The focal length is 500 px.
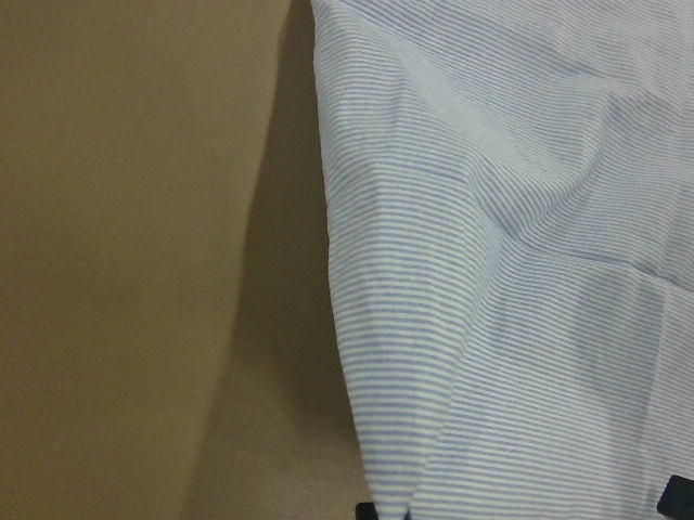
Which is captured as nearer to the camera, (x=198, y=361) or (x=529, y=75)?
(x=198, y=361)

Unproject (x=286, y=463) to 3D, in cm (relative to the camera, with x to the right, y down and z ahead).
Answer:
(-2.6, 8.7, 22.0)

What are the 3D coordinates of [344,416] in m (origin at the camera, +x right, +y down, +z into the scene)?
(-0.001, 0.070, 0.228)

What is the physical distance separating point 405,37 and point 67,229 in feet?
0.581

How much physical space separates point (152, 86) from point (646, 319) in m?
0.272

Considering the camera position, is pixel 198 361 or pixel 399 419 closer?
pixel 399 419

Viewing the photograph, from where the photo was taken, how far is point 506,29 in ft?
0.862

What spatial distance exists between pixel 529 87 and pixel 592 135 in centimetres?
4.4

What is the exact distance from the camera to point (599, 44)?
280 mm

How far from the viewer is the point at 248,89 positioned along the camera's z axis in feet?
0.750

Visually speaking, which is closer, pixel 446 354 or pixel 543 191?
pixel 446 354

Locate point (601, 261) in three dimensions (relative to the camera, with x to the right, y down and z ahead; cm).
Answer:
(13.5, -0.1, 26.8)

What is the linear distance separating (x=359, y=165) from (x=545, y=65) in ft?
0.447

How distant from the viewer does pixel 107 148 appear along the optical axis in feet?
0.686

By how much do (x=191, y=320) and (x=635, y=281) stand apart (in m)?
0.228

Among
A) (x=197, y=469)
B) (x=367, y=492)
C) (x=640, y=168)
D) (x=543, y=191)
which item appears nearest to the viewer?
(x=197, y=469)

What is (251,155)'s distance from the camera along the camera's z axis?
0.226 metres

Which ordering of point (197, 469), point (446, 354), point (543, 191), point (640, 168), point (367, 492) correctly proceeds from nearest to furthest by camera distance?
point (446, 354) < point (197, 469) < point (367, 492) < point (543, 191) < point (640, 168)

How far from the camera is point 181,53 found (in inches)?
8.71

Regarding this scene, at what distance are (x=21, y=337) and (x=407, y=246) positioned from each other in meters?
0.154

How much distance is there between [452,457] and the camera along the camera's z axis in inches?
8.60

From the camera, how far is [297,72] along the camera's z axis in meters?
0.236

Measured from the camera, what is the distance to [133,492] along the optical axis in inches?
7.95
